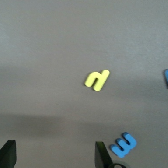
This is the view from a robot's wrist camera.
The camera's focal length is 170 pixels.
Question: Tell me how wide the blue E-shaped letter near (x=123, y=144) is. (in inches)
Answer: approximately 1.1 inches

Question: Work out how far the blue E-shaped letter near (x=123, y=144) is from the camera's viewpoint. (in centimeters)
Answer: approximately 25.9 centimeters

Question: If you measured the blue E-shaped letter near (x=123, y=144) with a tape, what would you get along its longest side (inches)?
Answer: approximately 1.5 inches

